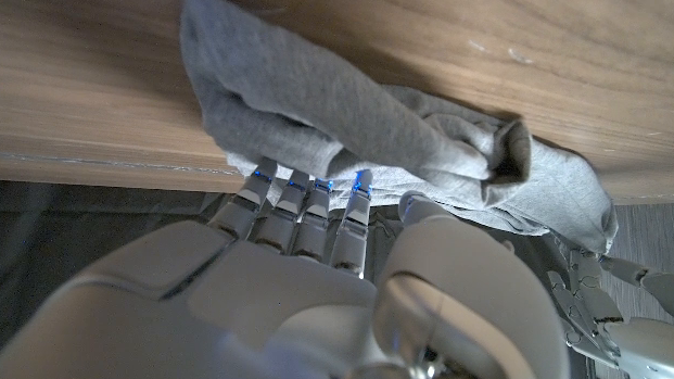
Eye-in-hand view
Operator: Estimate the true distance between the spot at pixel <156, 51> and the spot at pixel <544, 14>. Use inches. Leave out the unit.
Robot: 4.7
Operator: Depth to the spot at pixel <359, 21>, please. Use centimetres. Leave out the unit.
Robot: 7.1
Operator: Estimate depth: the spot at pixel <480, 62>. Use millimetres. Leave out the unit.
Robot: 89
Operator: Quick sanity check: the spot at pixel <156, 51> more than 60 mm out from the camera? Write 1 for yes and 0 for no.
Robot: 1
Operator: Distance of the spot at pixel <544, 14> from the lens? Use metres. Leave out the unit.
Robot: 0.069
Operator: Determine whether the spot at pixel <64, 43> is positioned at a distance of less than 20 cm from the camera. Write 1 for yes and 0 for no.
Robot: 1
